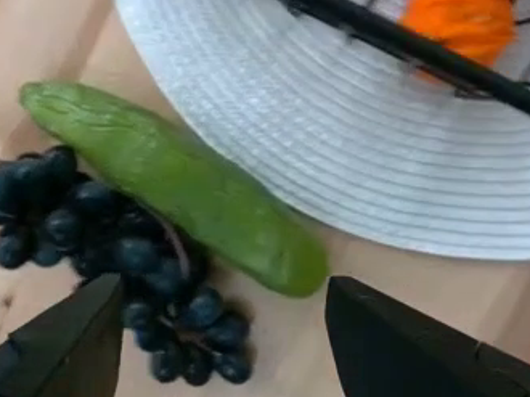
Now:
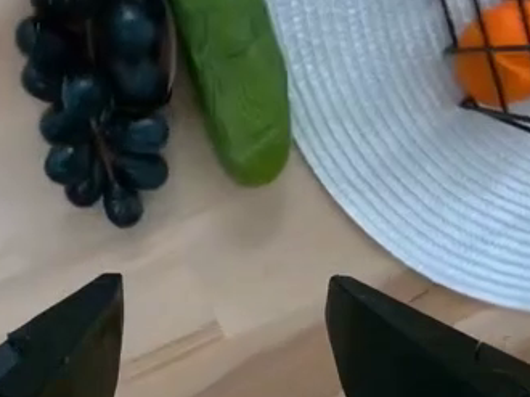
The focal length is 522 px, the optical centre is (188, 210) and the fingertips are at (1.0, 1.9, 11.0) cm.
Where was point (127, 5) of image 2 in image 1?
[124, 238]
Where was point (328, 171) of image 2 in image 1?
[380, 230]
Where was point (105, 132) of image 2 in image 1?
[178, 324]
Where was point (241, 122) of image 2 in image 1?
[260, 254]
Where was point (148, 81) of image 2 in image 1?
[173, 275]
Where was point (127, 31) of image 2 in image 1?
[134, 255]
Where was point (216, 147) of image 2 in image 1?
[261, 282]
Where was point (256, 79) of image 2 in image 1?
[247, 218]
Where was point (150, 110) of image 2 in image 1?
[192, 292]
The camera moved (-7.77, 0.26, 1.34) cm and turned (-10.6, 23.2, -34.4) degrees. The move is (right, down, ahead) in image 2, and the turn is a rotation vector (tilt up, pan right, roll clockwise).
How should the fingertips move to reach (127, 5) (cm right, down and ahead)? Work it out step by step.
Match in image 1: (124, 238)
Lens distortion: small
Without the rotation = (124, 238) rotated by (10.6, -23.2, 34.4) degrees = (-79, 25)
Disparity in x = -79 − 127 = -206 px
Pixels from centre = -79 − 188 = -267 px
Depth = (focal length × move right − pixels from centre × move ahead) / disparity = (522 × (-7.77) − (-267) × 1.34) / (-206) = (-4055.94 − (-357.78)) / (-206) = -3698.16 / (-206) = 18.0 cm
Right of the camera = (x − centre x) × depth / focal length = (127 − 188) × 18.0 / 522 = -2.1 cm
Down from the camera = (y − centre y) × depth / focal length = (5 − 210) × 18.0 / 522 = -7.1 cm
Offset = (right, down, depth) − fingertips = (-2.1, -7.1, 18.0) − (1.0, 1.9, 11.0) = (-3.1, -9.0, 7.0) cm
Between the fingers? no
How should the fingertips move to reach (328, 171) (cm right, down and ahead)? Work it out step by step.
Match in image 1: (380, 230)
Lens distortion: small
Without the rotation = (380, 230) rotated by (10.6, -23.2, 34.4) degrees = (158, 178)
Disparity in x = 158 − 328 = -170 px
Pixels from centre = 158 − 188 = -30 px
Depth = (focal length × move right − pixels from centre × move ahead) / disparity = (522 × (-7.77) − (-30) × 1.34) / (-170) = (-4055.94 − (-40.2)) / (-170) = -4015.74 / (-170) = 23.6 cm
Right of the camera = (x − centre x) × depth / focal length = (328 − 188) × 23.6 / 522 = 6.3 cm
Down from the camera = (y − centre y) × depth / focal length = (171 − 210) × 23.6 / 522 = -1.8 cm
Offset = (right, down, depth) − fingertips = (6.3, -1.8, 23.6) − (1.0, 1.9, 11.0) = (5.3, -3.7, 12.6) cm
Between the fingers? no
